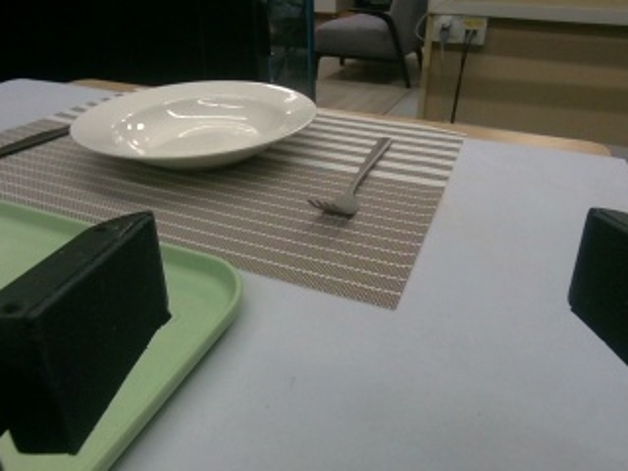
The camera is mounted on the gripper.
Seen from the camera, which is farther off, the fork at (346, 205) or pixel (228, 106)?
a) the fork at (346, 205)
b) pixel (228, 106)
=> b)
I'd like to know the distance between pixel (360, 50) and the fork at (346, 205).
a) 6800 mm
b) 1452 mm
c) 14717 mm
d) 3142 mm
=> d)
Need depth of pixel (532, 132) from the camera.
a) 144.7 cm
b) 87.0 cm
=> a)
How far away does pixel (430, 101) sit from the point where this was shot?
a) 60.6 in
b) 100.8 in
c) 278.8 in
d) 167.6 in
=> a)
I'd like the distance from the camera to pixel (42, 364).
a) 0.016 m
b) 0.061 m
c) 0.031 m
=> b)
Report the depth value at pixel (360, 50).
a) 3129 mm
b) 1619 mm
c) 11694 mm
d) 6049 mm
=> a)
